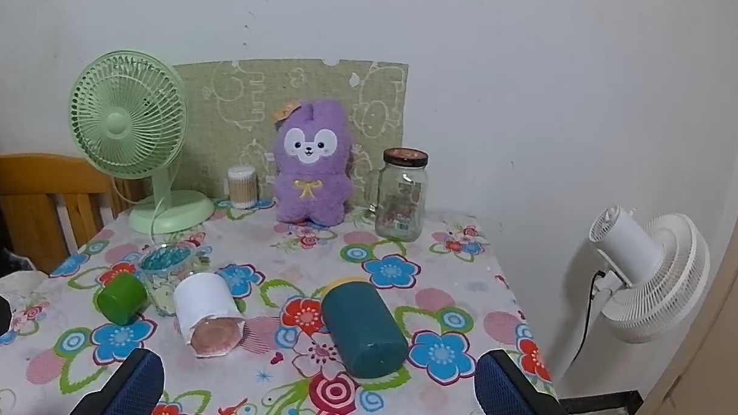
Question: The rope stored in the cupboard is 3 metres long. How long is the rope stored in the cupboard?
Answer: The rope in the cupboard is 3 metres long.

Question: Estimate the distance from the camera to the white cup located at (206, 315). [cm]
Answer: about 35.2 cm

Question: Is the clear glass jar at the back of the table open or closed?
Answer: Closed with a lid

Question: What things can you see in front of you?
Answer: Two fans, a plush toy, a glass jar, cotton swabs, some cup-like containers, a chair and a table with a floral cloth

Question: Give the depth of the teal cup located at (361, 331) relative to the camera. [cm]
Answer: about 35.3 cm

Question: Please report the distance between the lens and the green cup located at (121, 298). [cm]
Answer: about 40.2 cm

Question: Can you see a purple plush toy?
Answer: Yes, there is a purple plush toy near the back of the table.

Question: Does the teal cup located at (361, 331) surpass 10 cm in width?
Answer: no

